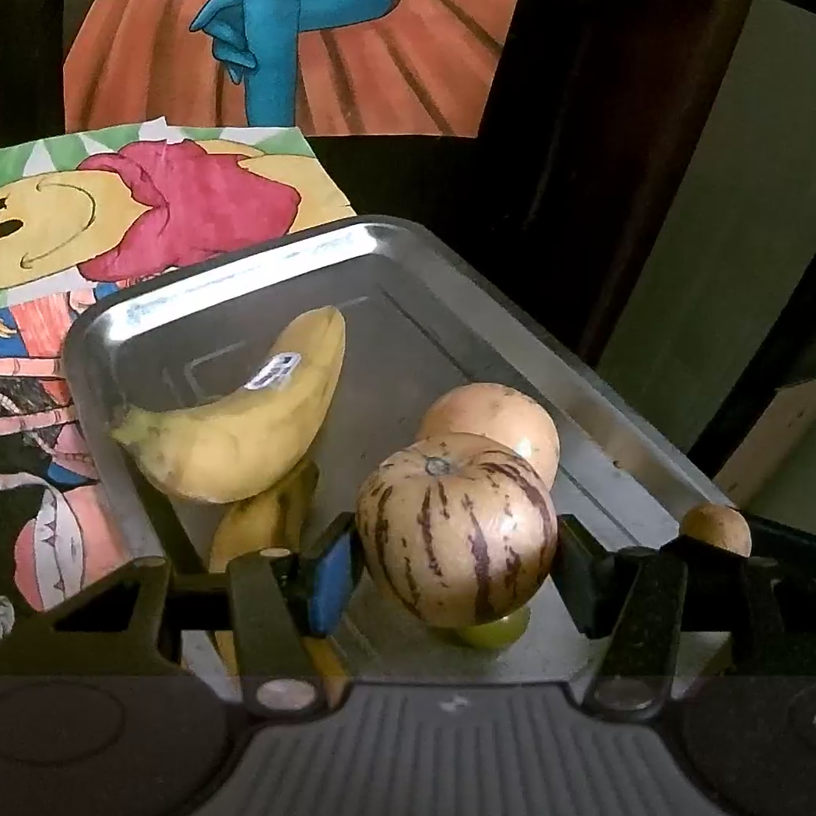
- If a torch held at the camera lights two identical objects, which ends up lit more strongly, the striped melon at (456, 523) or the orange skirt?
- The striped melon.
- Looking from the bottom of the picture upward, is the striped melon seen later than the orange skirt?
- No.
- Which of the orange skirt or the striped melon would a ball rolled straight from the camera at constant speed take longer to hit, if aimed at each in turn?
- The orange skirt.
